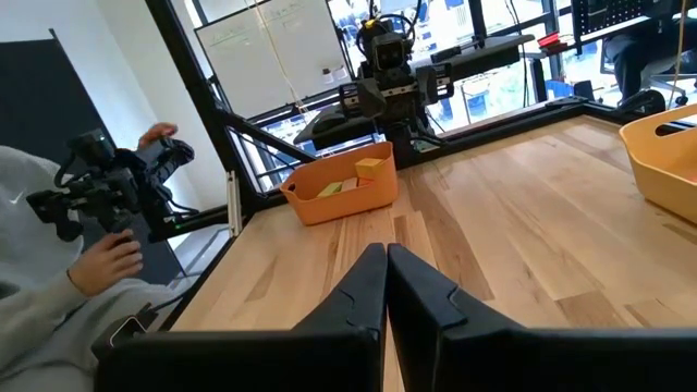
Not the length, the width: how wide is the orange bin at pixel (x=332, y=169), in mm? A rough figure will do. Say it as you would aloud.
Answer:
one hundred ninety millimetres
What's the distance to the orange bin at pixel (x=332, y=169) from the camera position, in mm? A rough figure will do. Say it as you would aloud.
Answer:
seven hundred eleven millimetres
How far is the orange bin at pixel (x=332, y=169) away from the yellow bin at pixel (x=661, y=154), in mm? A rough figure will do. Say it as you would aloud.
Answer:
five hundred one millimetres
